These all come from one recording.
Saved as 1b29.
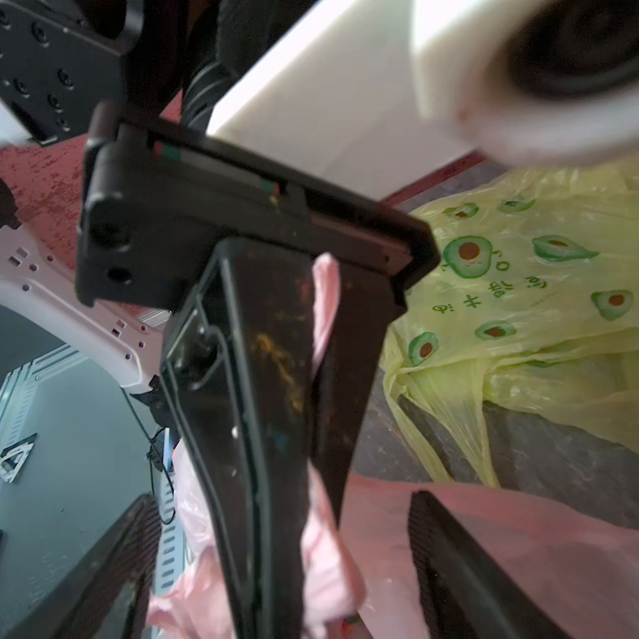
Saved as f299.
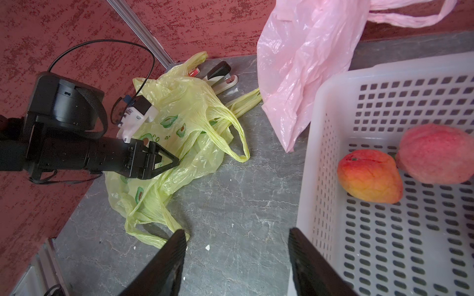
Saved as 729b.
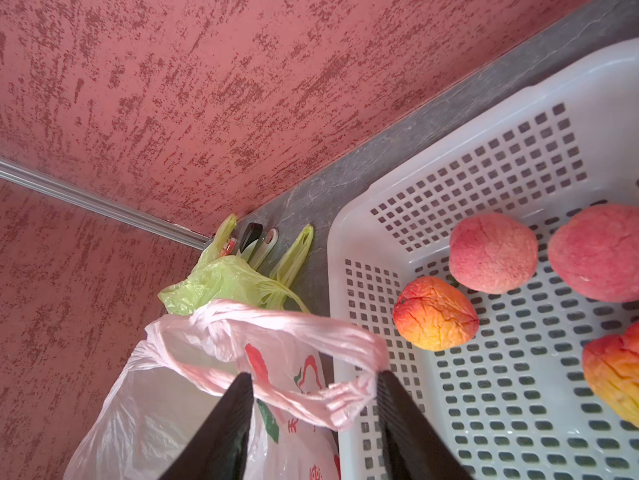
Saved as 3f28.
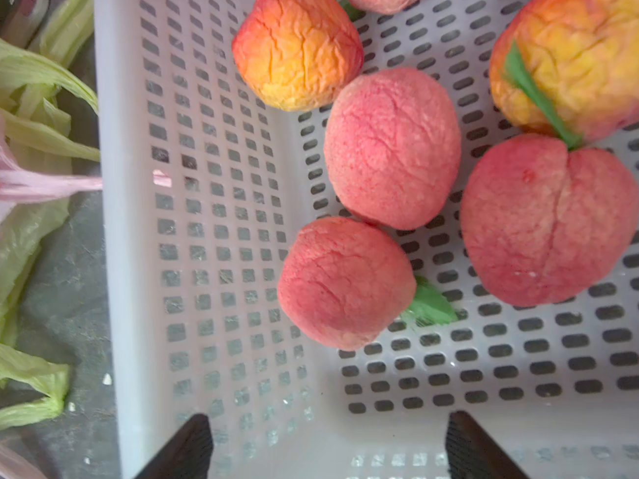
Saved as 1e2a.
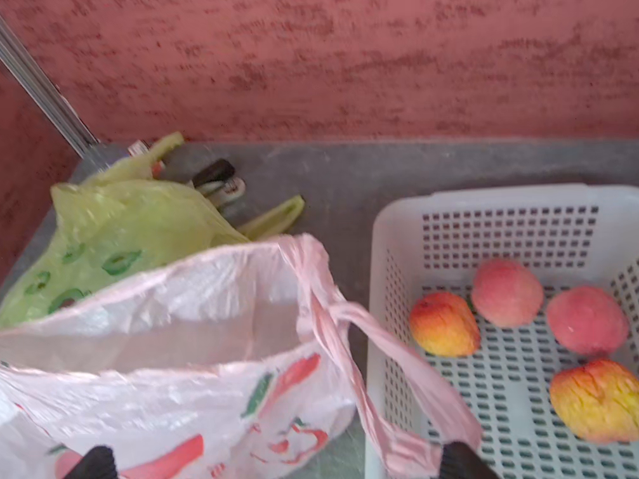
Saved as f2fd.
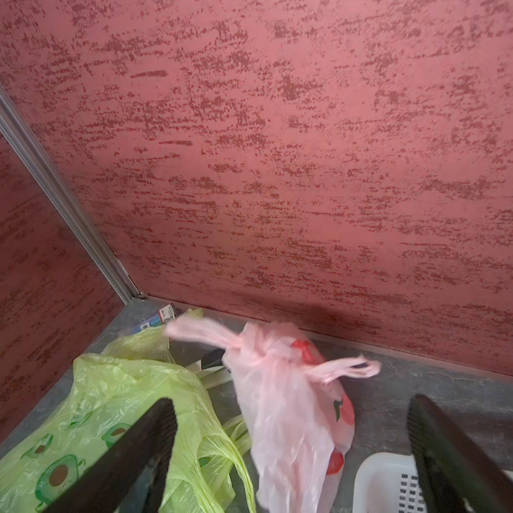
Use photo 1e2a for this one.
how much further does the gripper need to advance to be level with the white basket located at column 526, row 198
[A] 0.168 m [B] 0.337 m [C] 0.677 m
B
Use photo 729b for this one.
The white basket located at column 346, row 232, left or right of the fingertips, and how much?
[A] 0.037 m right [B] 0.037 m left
A
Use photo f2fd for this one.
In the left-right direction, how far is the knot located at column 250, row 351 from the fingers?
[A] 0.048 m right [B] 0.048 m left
B
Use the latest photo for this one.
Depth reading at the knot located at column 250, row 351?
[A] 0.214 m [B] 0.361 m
B
